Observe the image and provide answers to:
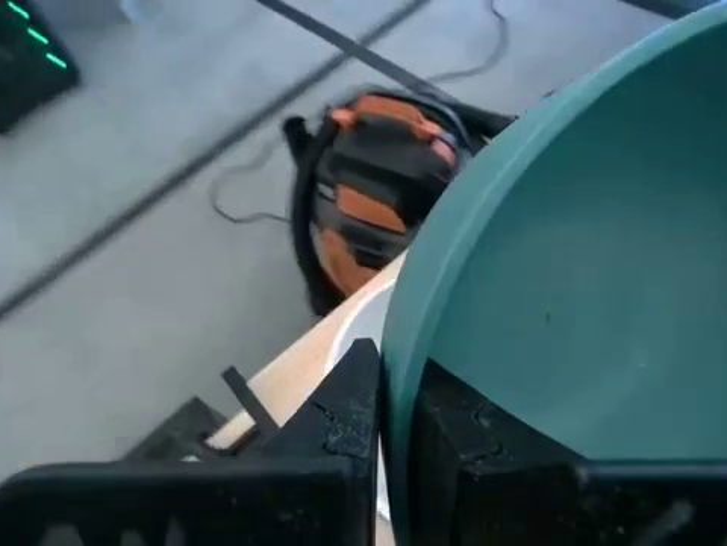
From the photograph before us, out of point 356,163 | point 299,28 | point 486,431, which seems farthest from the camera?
point 299,28

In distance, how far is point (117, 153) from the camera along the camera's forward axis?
6.607 ft

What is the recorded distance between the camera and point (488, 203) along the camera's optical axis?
0.263ft

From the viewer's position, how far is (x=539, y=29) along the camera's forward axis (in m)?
2.13

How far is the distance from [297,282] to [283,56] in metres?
1.21

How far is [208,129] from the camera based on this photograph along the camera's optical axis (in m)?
2.03

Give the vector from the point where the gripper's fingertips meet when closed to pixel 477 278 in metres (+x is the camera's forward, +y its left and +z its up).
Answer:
(0.010, -0.023, 0.019)

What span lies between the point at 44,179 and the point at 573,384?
92.85 inches

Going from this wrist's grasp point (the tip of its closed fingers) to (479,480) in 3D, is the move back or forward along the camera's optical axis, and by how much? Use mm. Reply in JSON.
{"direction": "back", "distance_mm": 54}

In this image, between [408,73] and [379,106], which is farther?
[408,73]

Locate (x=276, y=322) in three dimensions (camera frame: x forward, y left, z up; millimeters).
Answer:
(1514, 273, -153)

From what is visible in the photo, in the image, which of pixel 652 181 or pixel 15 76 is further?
pixel 15 76

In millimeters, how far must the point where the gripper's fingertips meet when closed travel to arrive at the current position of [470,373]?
28

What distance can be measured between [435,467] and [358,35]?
7.975 ft

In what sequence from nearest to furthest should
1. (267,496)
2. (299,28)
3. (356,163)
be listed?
(267,496), (356,163), (299,28)

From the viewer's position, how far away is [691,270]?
0.463 ft

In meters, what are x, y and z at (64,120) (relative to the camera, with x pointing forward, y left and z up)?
(2.170, 1.375, 0.700)

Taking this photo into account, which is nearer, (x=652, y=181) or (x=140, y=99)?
(x=652, y=181)

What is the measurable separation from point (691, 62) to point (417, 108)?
1.00 meters

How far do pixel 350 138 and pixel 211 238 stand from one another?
0.84 meters

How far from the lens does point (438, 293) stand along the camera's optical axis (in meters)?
0.08

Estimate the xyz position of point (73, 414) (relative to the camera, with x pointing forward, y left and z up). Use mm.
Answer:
(1431, 883, -431)

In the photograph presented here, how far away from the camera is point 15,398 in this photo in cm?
148.1

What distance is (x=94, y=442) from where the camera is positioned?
138.1cm

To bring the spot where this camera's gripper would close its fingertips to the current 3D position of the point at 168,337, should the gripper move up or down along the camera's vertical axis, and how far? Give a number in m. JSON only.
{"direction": "down", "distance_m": 0.186}

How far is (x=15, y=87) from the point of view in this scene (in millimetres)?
2108

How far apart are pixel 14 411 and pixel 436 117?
1.52m
